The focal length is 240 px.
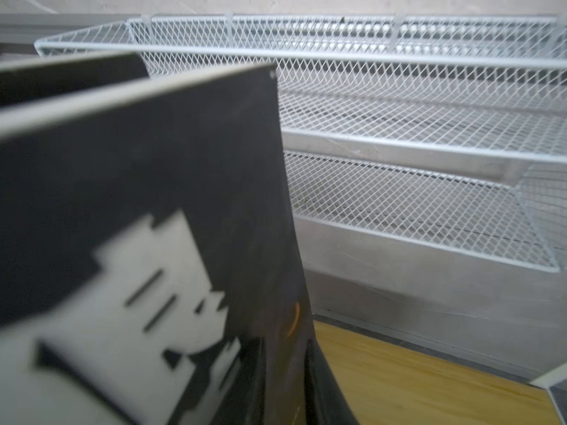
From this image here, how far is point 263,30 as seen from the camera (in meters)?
0.23

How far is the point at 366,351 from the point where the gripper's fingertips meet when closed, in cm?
15.0

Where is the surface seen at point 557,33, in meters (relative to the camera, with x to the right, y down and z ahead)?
(0.203, -0.124, 0.174)

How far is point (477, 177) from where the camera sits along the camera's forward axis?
10.33 inches

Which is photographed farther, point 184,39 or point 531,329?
point 531,329

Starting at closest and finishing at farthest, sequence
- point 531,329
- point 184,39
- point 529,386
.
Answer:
point 529,386 < point 184,39 < point 531,329

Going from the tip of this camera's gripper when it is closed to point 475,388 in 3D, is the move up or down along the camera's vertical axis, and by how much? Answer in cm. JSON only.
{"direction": "down", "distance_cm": 8.1}

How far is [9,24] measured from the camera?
32.7 centimetres

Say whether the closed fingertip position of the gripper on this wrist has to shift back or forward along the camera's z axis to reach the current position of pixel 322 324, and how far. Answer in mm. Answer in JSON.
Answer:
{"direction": "forward", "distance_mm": 133}

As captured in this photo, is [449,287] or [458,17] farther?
[449,287]

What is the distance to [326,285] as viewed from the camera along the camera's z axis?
0.44m

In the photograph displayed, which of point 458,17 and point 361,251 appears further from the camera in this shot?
point 361,251

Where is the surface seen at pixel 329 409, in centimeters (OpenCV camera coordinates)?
(1.2, 4.6, 6.0)

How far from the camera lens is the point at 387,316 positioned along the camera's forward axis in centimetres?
42.9

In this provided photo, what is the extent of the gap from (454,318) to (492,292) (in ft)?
0.24

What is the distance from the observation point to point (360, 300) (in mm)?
430

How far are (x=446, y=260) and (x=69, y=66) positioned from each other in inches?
15.95

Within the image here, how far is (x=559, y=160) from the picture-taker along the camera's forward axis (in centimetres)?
13.1

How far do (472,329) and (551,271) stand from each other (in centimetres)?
26.7

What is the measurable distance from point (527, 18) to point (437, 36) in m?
0.06

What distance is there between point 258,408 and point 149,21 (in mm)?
337

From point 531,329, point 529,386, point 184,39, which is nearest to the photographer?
point 529,386

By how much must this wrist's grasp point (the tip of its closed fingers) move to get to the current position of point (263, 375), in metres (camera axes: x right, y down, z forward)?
(-0.009, 0.000, -0.016)

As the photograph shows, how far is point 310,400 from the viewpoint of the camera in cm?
6.9

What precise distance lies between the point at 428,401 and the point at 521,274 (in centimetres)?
24.1

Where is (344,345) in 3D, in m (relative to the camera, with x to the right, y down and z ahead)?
(0.055, 0.112, 0.214)

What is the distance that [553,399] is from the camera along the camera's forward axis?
0.18m
